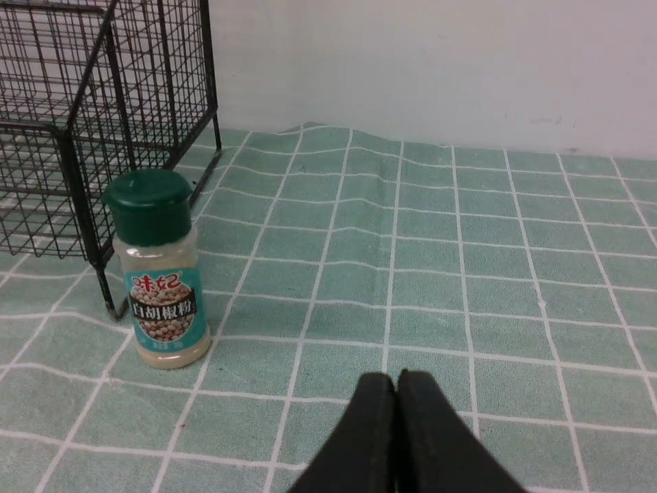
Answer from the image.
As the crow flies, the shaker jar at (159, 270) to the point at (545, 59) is 0.393 m.
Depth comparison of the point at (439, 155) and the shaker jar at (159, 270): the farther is the point at (439, 155).
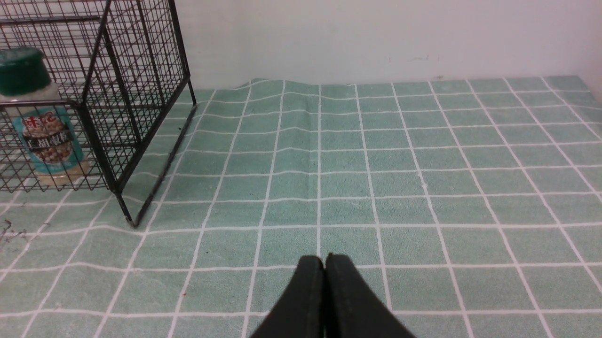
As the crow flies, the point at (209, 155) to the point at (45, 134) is 0.154 m.
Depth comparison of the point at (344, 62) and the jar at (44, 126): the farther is the point at (344, 62).
